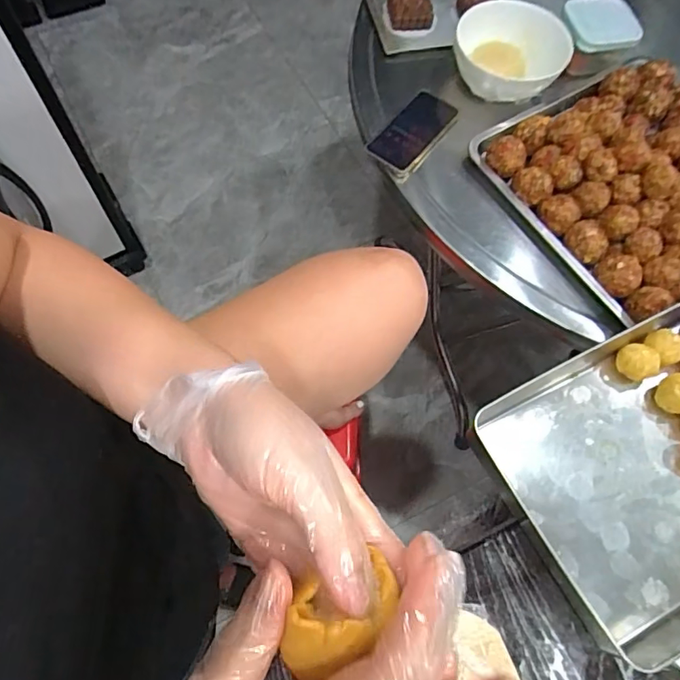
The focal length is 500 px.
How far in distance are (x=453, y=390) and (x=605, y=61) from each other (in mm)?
783

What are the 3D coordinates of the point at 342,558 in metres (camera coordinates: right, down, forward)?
(0.001, 0.082, 0.178)

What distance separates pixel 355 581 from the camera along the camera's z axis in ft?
0.579

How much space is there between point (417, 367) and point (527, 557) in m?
0.952

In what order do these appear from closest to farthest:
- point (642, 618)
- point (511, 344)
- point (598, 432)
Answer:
point (642, 618) < point (598, 432) < point (511, 344)

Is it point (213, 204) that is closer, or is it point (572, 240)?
point (572, 240)

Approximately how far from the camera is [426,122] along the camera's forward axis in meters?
0.834

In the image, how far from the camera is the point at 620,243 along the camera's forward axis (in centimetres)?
71.3

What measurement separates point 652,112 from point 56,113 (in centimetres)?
116.5

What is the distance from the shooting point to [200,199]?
175.5 cm

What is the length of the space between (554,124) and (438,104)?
183 mm

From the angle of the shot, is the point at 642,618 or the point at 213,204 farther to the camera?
the point at 213,204

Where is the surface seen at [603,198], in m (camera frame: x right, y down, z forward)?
(0.357, -0.188, 0.718)

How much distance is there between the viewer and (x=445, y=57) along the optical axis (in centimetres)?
91.2

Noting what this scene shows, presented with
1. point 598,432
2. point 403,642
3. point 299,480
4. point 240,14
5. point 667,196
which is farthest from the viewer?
point 240,14

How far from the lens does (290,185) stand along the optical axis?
185.2cm

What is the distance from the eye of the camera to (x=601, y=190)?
718 mm

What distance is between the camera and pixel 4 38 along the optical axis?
94.0 cm

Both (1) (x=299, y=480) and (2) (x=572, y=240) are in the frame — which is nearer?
(1) (x=299, y=480)

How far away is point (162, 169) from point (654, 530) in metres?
1.828

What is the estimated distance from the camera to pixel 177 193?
70.15 inches

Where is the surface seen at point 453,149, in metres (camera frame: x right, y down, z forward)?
(0.176, -0.298, 0.828)

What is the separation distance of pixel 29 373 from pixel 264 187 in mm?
1693
